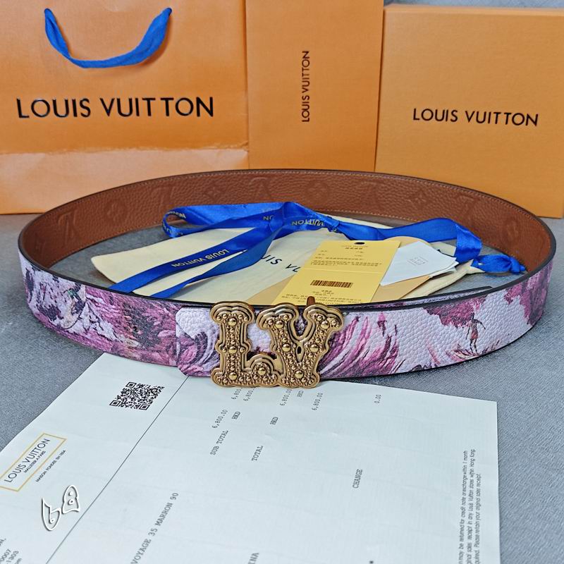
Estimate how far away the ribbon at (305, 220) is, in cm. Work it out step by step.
Opposite edges: (113, 288), (515, 259)
Real span ≈ 29.5 cm
Apparent span = √((515 − 113)² + (288 − 259)²) = 403 px
Focal length ≈ 690 px
Distance = focal length × real span ÷ apparent span = 690 × 29.5 ÷ 403 = 50.5 cm
